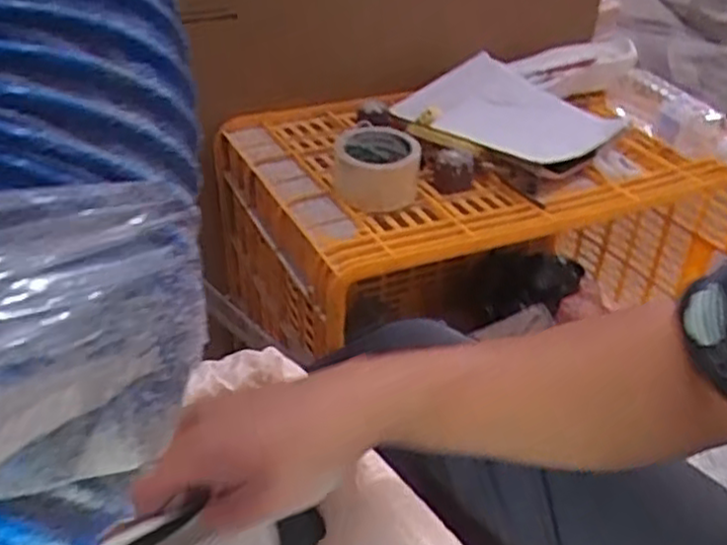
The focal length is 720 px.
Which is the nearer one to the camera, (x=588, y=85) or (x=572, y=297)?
(x=588, y=85)

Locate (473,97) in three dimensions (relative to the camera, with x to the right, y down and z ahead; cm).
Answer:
(15.6, -24.9, 102.0)

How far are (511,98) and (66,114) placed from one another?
943mm

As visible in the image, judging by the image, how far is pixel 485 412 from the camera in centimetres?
39.8

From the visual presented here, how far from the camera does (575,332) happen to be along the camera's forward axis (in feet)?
1.41

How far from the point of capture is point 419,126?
2.992 ft

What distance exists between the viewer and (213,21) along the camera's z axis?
0.95m

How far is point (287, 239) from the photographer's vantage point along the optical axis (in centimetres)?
83.0

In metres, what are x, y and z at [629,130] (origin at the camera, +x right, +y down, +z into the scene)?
(0.338, -0.180, 0.911)

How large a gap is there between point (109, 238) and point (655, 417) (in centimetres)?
34.6

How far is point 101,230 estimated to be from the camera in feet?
0.54

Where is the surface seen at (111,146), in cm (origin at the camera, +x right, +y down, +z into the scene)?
(-6.4, -3.2, 18.2)

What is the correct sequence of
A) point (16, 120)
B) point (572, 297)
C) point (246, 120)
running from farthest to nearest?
point (572, 297)
point (246, 120)
point (16, 120)

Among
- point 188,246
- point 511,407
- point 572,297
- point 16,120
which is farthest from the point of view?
point 572,297

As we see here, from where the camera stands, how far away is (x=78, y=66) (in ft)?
0.59

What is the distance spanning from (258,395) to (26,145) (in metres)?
0.25

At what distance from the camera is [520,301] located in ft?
4.01

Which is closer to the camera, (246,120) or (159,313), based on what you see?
(159,313)

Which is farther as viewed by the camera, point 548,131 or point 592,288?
point 592,288

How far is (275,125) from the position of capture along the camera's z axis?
39.86 inches

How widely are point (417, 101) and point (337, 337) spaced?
0.45 m

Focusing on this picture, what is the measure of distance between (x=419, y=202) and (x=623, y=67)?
465 mm

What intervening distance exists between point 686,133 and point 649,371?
60.2 centimetres
